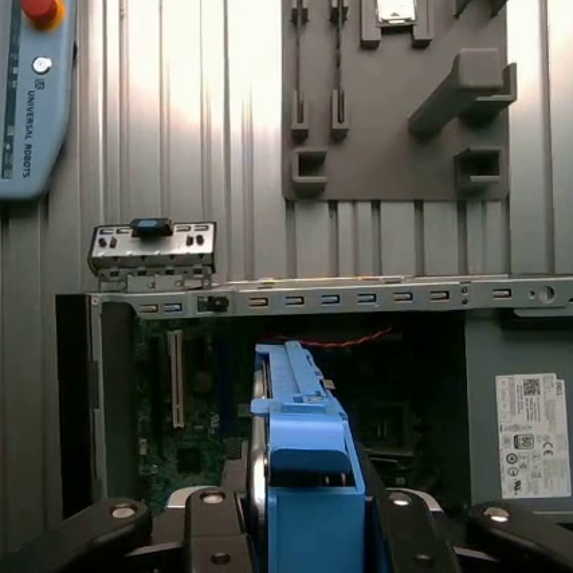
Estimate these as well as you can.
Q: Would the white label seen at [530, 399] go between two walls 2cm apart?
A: No
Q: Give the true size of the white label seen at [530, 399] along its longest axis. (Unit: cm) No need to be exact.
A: 8
